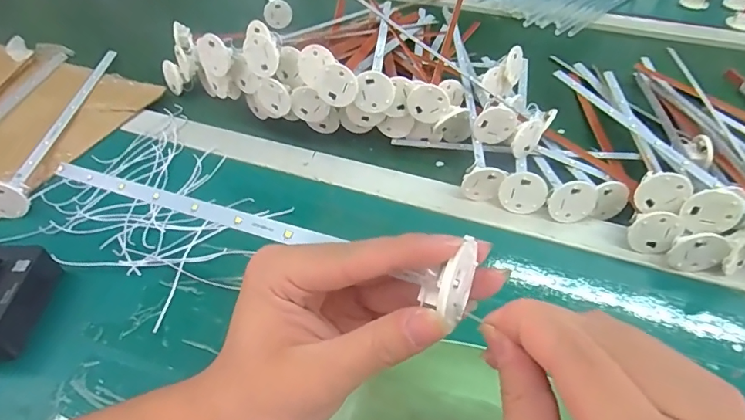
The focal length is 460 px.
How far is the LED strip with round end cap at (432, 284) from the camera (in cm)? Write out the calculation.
Edges: (71, 164), (476, 318)
Actual size ≈ 23.3 cm
Size in the image = √((476 − 71)² + (318 − 164)²) = 433 px
Depth = focal length × actual size / size in the image = 460 × 23.3 / 433 = 24.8 cm
